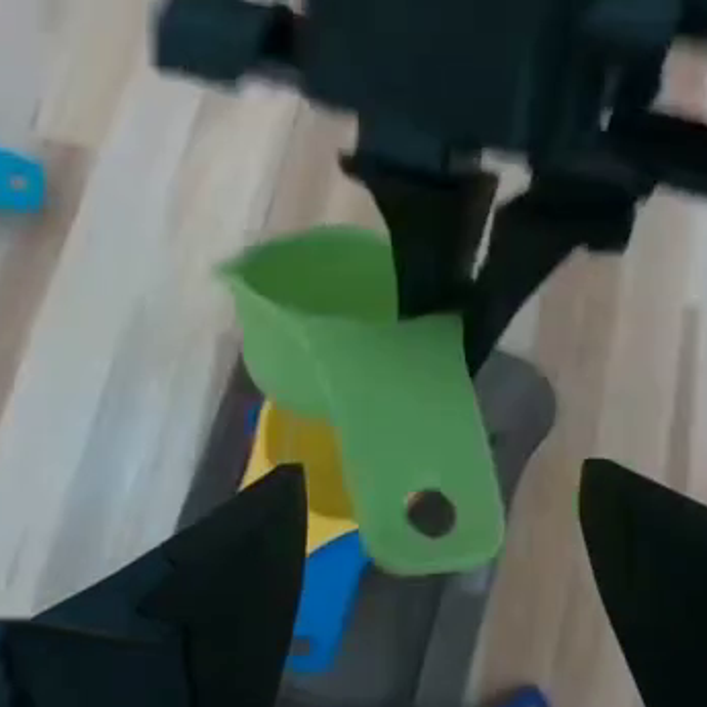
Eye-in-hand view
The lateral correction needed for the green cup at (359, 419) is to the left.
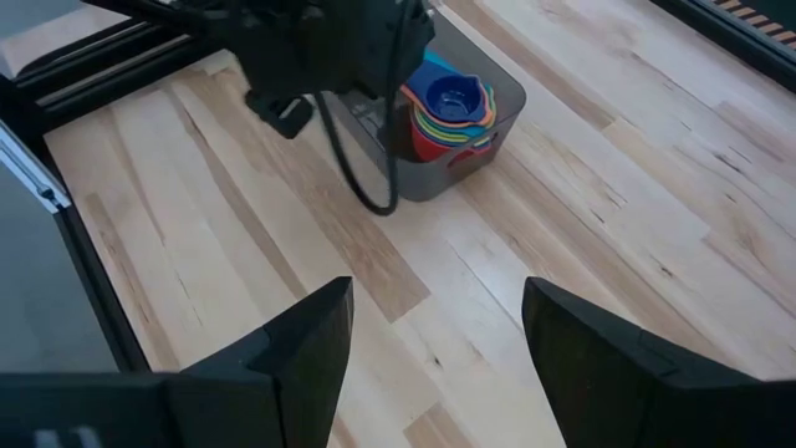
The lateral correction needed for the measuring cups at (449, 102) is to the right.
